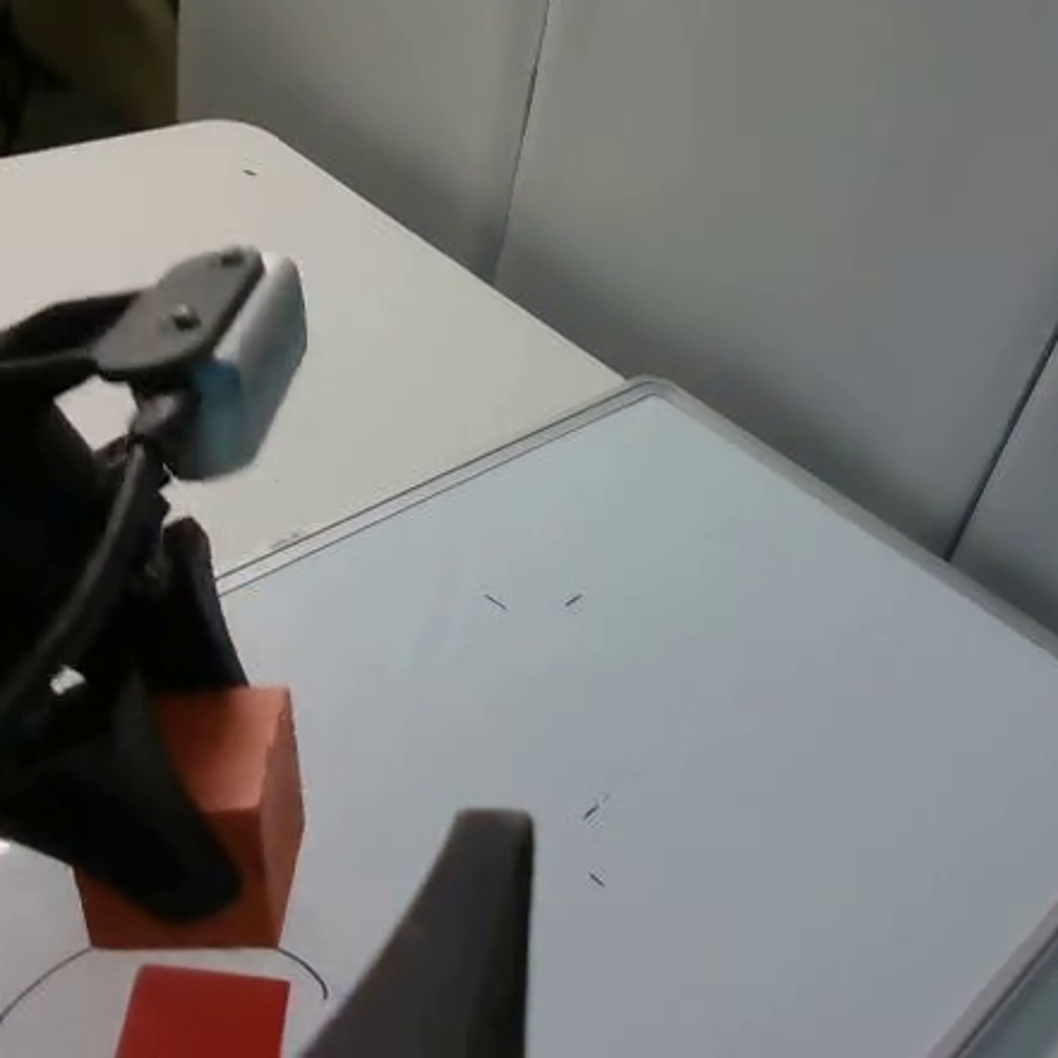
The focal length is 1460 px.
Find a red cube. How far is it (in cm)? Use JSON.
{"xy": [200, 1018], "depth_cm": 45.5}
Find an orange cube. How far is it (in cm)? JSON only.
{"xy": [238, 828], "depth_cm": 37.3}
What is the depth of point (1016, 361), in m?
0.794
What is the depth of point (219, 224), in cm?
99.2
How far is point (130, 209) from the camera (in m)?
0.983
